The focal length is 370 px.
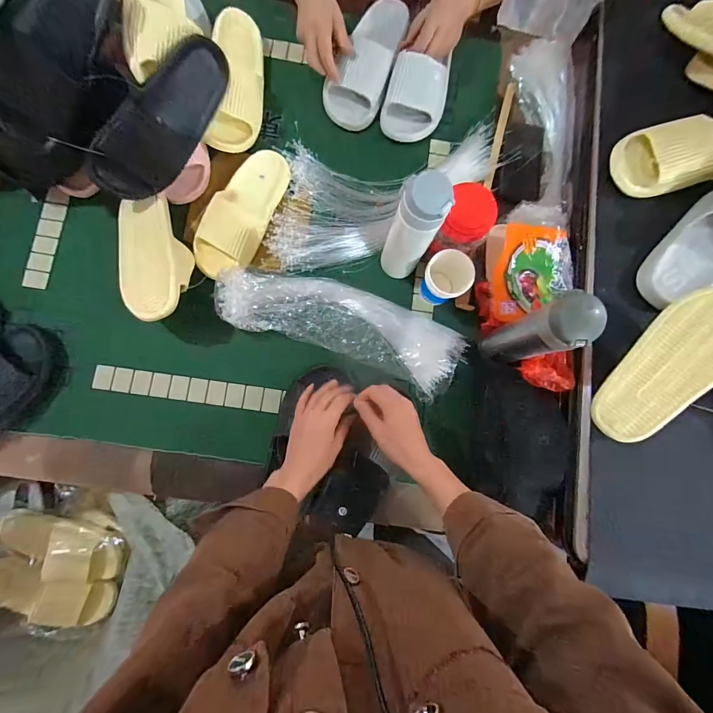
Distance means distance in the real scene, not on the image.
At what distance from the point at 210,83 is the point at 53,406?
567mm

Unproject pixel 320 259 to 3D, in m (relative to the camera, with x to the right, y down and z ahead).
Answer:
(-0.065, -0.173, 0.649)

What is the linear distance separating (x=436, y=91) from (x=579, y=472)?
0.70m

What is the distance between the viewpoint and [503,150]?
2.335ft

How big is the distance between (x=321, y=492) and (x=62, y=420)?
431 millimetres

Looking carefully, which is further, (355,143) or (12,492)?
(12,492)

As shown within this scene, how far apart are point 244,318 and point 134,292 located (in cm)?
16.7

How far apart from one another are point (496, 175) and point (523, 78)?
0.20 meters

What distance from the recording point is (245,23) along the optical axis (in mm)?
640

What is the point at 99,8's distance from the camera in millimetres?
504

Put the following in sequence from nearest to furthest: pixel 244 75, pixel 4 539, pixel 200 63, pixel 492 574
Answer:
pixel 492 574
pixel 200 63
pixel 244 75
pixel 4 539

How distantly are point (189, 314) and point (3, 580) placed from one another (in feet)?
2.28

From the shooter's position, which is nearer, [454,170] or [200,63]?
[200,63]

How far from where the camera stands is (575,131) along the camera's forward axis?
0.68 meters

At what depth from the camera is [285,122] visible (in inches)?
27.16

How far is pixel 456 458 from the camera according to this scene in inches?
23.47

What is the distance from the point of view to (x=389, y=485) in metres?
0.59

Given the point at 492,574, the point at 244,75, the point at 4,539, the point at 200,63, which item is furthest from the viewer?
the point at 4,539

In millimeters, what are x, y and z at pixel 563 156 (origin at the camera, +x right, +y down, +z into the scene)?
(387, -375, 688)

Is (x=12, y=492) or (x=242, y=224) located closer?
(x=242, y=224)

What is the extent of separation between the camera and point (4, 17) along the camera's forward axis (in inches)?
17.88

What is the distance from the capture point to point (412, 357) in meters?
0.63

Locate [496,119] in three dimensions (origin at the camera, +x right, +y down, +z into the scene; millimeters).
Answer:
(275, -466, 719)
